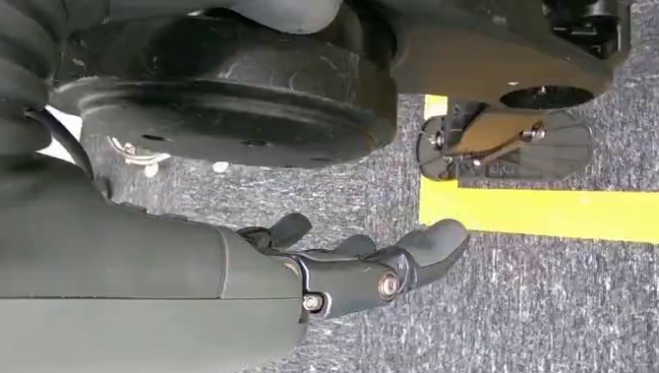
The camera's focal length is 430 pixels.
- Does the spot at column 429, row 66 or the spot at column 427, row 136 sit farther from the camera?
- the spot at column 427, row 136
- How far is the spot at column 291, row 57 from where the picture was taken, in cm?
- 10.8 centimeters
- checking depth order, the spot at column 434, row 87 or the spot at column 238, row 45 nearer the camera?
- the spot at column 238, row 45
- Which is farther out, the spot at column 618, row 284 or the spot at column 256, row 199?
- the spot at column 256, row 199
